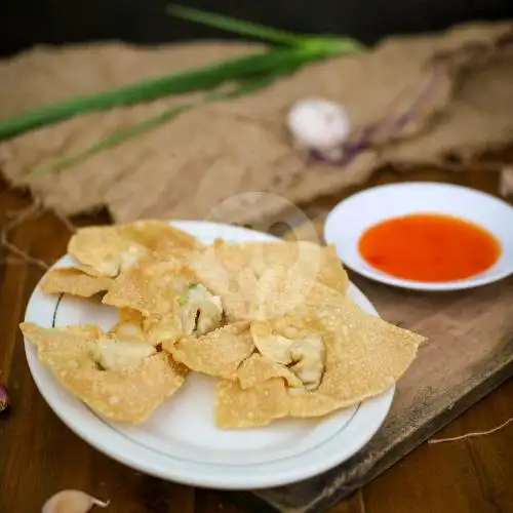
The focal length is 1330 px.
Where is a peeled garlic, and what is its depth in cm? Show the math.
Position in the image: (319, 126)
Opposite edges: (293, 105), (343, 149)
Apparent size = √((343 - 293)² + (149 - 105)²) = 67 px
Physical size ≈ 5.4 cm
Distance from the camera = focal length · physical size / apparent size = 1330 · 5.4 / 67 = 107.2 cm
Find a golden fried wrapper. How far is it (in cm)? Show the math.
Position in the image: (345, 359)
Opposite edges: (222, 408), (406, 330)
Apparent size = √((406 - 222)² + (408 - 330)²) = 200 px
Physical size ≈ 11.2 cm
Distance from the camera = focal length · physical size / apparent size = 1330 · 11.2 / 200 = 74.5 cm
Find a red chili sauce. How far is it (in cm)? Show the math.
Position in the image: (429, 247)
Opposite edges: (359, 244), (500, 250)
Apparent size = √((500 - 359)² + (250 - 244)²) = 141 px
Physical size ≈ 9.7 cm
Distance from the camera = focal length · physical size / apparent size = 1330 · 9.7 / 141 = 91.5 cm
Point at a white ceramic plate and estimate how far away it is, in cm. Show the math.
Position in the image: (192, 412)
Opposite edges: (26, 351), (346, 459)
Apparent size = √((346 - 26)² + (459 - 351)²) = 338 px
Physical size ≈ 17.9 cm
Distance from the camera = focal length · physical size / apparent size = 1330 · 17.9 / 338 = 70.4 cm
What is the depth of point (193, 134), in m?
1.104
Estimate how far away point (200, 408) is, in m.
0.731
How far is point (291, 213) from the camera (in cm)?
98.8
